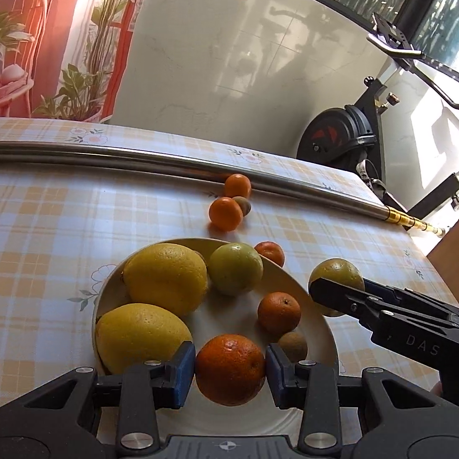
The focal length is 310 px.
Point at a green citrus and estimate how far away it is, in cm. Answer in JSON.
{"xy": [236, 269], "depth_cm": 25.5}
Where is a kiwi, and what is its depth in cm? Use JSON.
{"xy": [293, 346], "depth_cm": 24.0}
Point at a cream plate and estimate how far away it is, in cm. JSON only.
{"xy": [322, 327], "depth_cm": 26.8}
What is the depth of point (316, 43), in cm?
115.8
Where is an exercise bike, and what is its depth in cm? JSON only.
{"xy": [351, 132], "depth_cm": 114.3}
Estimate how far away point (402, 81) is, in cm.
113.3
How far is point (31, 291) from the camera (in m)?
0.214
